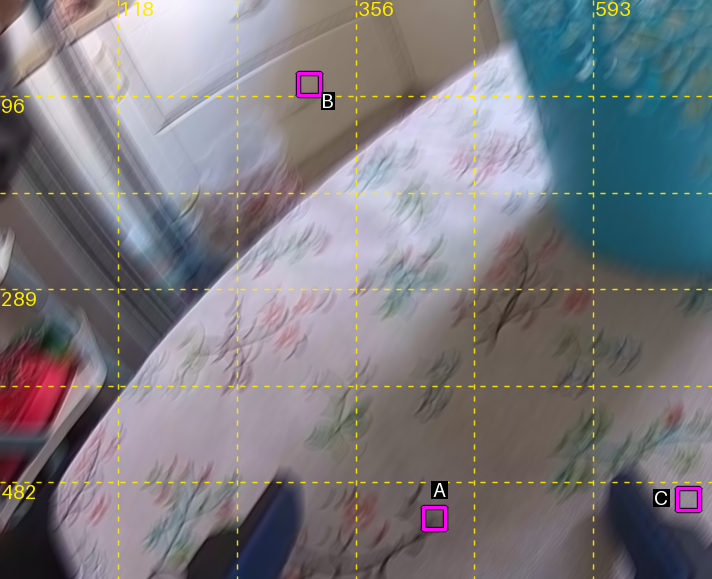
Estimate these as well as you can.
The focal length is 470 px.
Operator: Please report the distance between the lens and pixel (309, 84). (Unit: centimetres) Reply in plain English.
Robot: 128.0 cm or so.
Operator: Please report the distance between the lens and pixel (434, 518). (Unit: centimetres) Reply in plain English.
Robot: I'd say 11.8 cm.
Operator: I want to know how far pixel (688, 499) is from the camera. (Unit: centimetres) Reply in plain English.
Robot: Depth: 9.0 cm.
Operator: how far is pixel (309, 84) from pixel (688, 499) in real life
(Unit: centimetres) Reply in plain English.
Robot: 137.9 cm
